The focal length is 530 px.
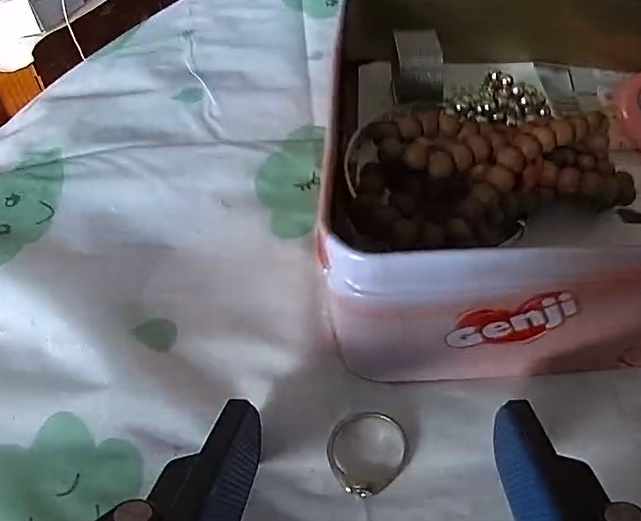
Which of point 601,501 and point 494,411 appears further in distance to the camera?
point 494,411

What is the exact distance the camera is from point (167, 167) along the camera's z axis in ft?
0.605

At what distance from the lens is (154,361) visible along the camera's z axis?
13.1cm

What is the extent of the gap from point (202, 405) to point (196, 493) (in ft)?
0.140

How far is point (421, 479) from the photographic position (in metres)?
0.112

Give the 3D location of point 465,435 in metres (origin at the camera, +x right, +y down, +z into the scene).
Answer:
(0.034, 0.042, 0.118)

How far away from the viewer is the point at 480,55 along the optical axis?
215 millimetres

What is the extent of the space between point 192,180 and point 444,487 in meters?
0.128

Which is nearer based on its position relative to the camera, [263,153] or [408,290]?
[408,290]

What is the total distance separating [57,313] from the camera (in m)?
0.139

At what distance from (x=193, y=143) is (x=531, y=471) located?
161 mm

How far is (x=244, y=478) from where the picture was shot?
0.340 ft

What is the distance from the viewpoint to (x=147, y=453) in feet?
0.375

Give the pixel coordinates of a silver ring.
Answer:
(366, 452)

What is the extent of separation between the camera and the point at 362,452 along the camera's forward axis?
0.118 meters

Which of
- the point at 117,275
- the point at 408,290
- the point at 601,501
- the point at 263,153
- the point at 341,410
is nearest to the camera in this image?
the point at 601,501

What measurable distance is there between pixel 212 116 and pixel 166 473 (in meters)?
0.151

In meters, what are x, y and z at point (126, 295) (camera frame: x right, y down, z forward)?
(-0.056, 0.010, 0.145)

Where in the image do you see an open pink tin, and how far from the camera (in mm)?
(626, 310), 103 mm
